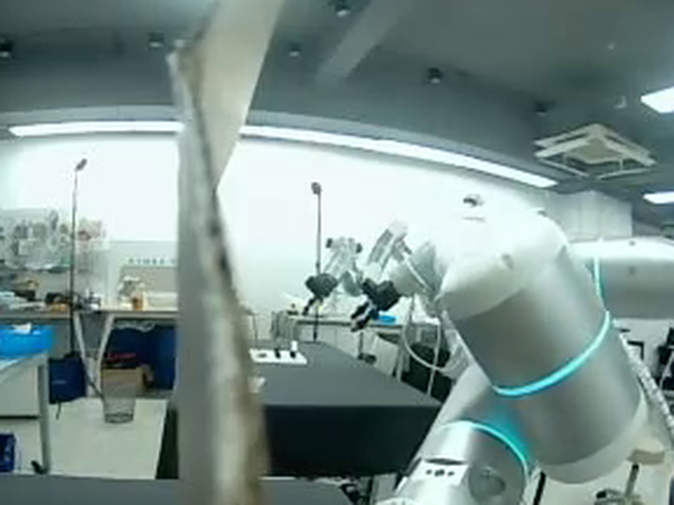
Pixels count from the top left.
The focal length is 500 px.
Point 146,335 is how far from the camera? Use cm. 388.4 cm
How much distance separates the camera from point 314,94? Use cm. 463.8 cm
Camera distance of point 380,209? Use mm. 5261 mm
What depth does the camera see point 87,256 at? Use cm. 420.5 cm
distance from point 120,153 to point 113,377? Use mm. 2267 mm
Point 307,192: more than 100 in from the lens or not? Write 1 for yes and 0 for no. 1
